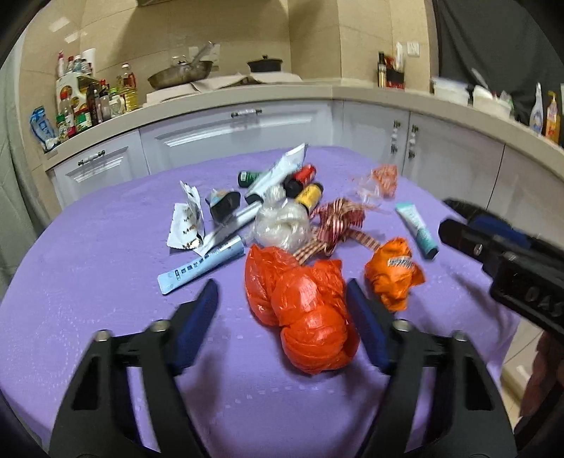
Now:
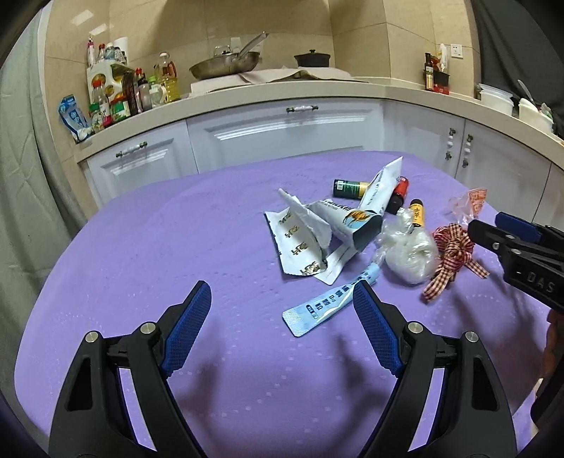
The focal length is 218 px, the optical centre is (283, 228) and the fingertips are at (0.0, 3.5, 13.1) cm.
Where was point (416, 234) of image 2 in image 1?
[284, 209]
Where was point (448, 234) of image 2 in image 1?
[331, 209]
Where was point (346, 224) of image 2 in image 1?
[211, 202]
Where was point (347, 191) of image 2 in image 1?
[249, 181]
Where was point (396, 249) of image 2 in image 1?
[263, 223]
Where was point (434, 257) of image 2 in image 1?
[305, 229]
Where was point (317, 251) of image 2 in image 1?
[200, 230]
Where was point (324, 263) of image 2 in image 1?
[202, 239]
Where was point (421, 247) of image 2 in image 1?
[283, 219]
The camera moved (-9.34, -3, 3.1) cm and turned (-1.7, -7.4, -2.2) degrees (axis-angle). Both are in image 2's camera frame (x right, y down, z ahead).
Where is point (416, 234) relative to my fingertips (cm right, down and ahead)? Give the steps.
Same point in image 1: (284, 209)
Lens distortion: too large to triangulate
Depth by eye ≈ 17.4 cm
Right of the camera ≈ 12.2 cm
Down from the camera ≈ 0.6 cm
From the fingertips = (right, down, depth) − fingertips = (12.2, 0.6, 17.4) − (0.0, 3.5, 13.1) = (12.2, -2.9, 4.3) cm
Between the fingers? no
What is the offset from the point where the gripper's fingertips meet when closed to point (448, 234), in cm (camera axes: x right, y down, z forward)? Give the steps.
Same point in image 1: (331, 209)
Lens distortion: too large to triangulate
Depth by eye ≈ 17.6 cm
Right of the camera ≈ 16.9 cm
Down from the camera ≈ 0.7 cm
From the fingertips = (right, down, depth) − fingertips = (16.9, 0.7, 17.6) − (0.0, 3.5, 13.1) = (16.9, -2.8, 4.5) cm
Between the fingers? no
